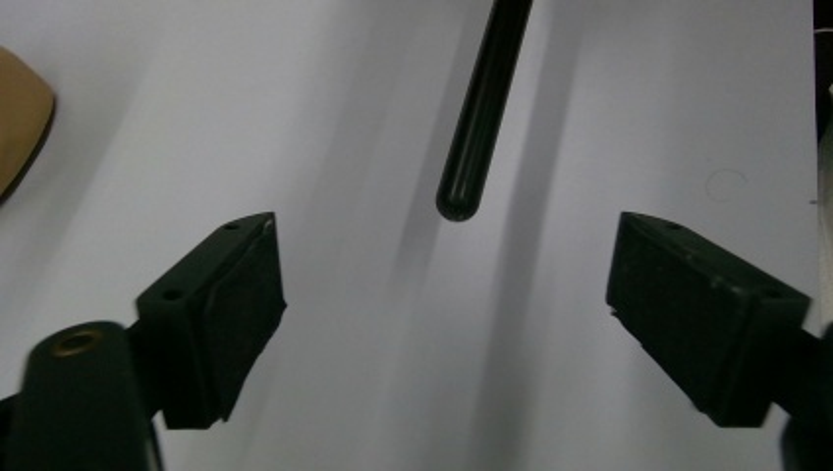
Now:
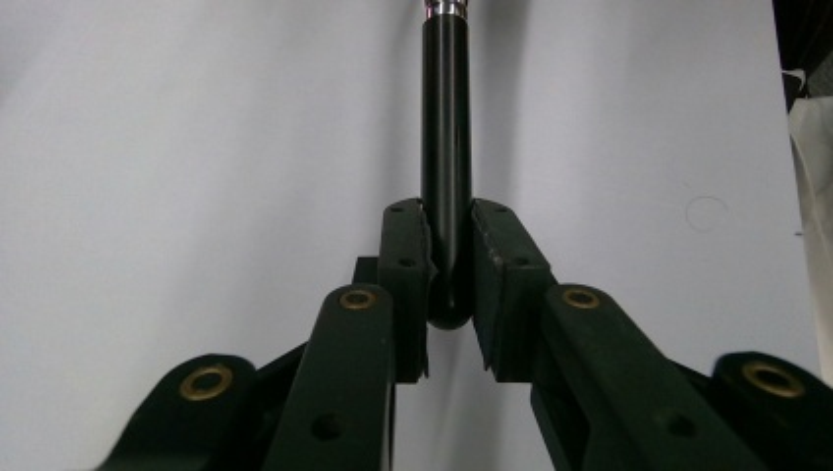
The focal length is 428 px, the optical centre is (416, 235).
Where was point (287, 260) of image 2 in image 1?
[362, 233]
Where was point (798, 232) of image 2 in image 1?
[813, 200]
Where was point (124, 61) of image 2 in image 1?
[217, 71]
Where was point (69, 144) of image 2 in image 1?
[183, 144]
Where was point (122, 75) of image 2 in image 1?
[217, 83]
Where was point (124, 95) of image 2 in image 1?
[220, 100]
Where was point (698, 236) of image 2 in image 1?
[716, 206]
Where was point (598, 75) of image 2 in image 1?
[629, 60]
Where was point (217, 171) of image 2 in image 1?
[300, 162]
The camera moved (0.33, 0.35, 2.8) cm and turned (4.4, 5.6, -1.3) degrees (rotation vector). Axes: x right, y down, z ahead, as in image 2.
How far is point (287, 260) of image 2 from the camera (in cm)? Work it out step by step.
Same point in image 1: (362, 233)
Lens distortion: small
Corrected for the turn = (362, 233) rotated by (-4.4, -5.6, 1.3) degrees = (318, 264)
Shift in x = 318 − 287 = 31 px
Pixels from centre = 318 − 416 = -98 px
Depth = (focal length × move right − pixels from centre × move ahead) ÷ shift = (428 × 0.33 − (-98) × 2.8) ÷ 31 = (141.24 − (-274.4)) ÷ 31 = 415.64 ÷ 31 = 13.4 cm
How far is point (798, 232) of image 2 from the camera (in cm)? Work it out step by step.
Same point in image 1: (813, 200)
Lens distortion: small
Corrected for the turn = (813, 200) rotated by (-4.4, -5.6, 1.3) degrees = (741, 242)
Shift in x = 741 − 798 = -57 px
Pixels from centre = 741 − 416 = 325 px
Depth = (focal length × move right − pixels from centre × move ahead) ÷ shift = (428 × 0.33 − 325 × 2.8) ÷ (-57) = (141.24 − 910) ÷ (-57) = -768.76 ÷ (-57) = 13.5 cm
